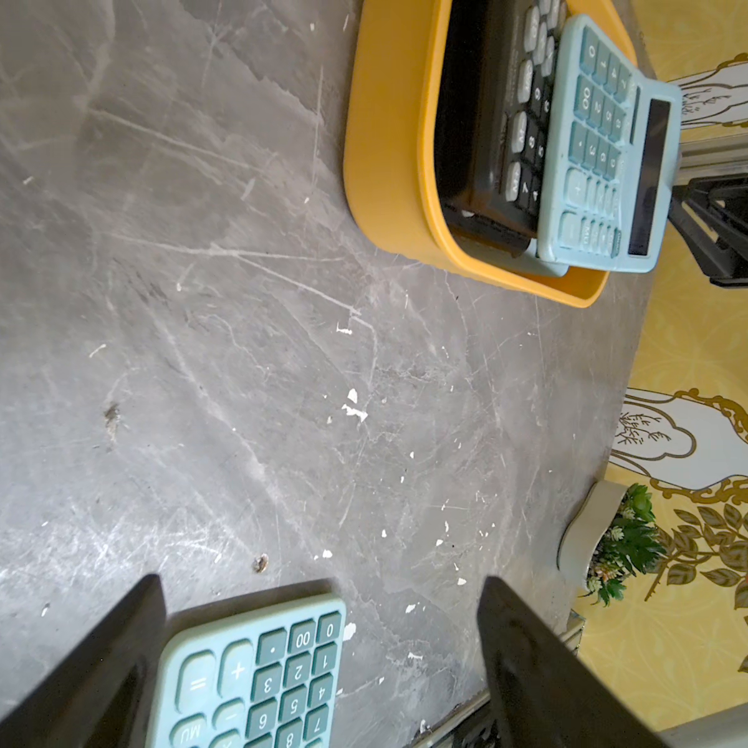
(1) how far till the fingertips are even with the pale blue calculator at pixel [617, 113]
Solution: Ignoring sideways offset, the pale blue calculator at pixel [617, 113] is ahead of the fingertips along the approach axis by 23.1 cm.
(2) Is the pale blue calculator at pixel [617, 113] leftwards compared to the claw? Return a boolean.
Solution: false
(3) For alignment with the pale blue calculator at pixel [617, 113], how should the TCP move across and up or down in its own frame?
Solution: To line the gripper up with the pale blue calculator at pixel [617, 113] in its own frame, it should move 18.5 cm to the right and 10.1 cm up.
